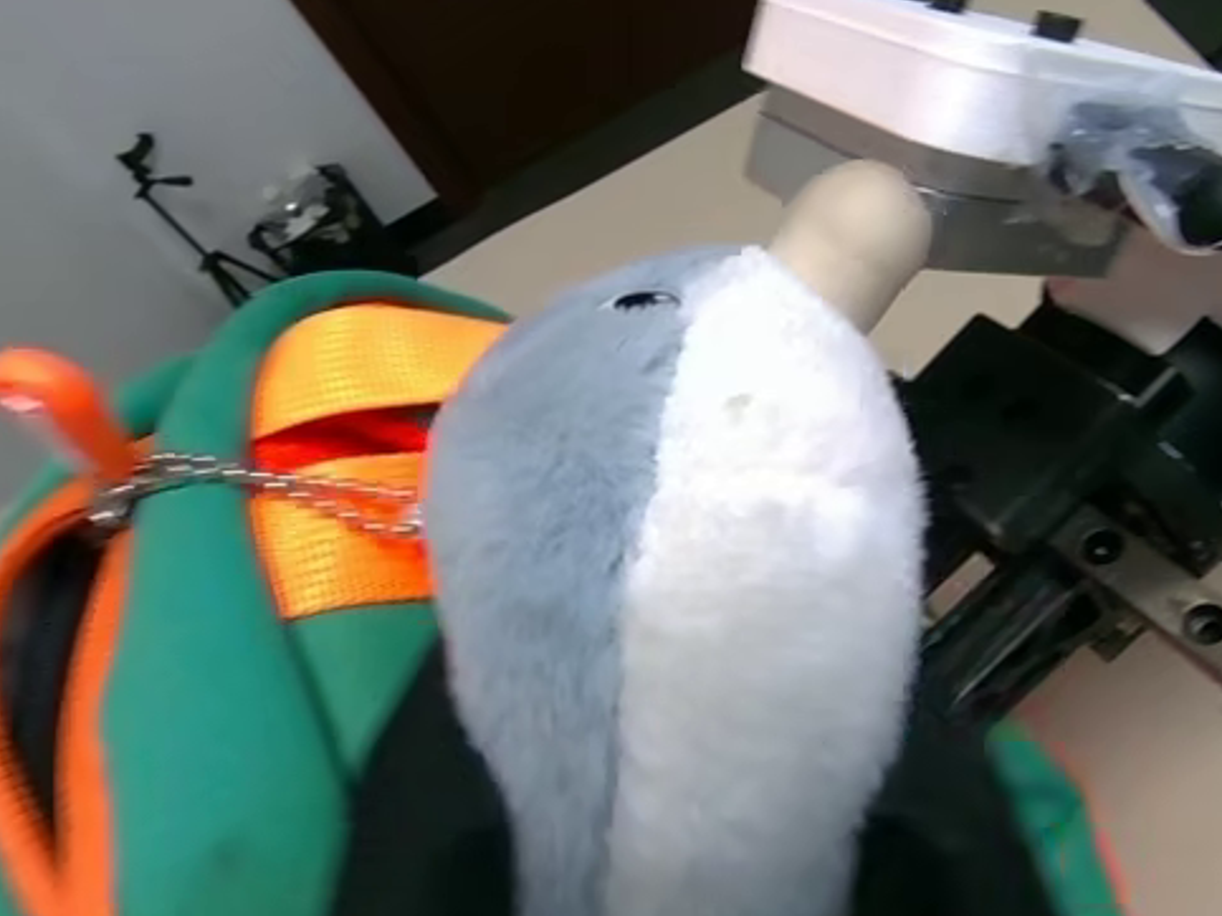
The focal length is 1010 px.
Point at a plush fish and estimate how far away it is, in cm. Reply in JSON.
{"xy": [671, 514], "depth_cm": 8.1}
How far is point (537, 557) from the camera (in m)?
0.085
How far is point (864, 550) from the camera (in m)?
0.082
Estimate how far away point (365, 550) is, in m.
0.125
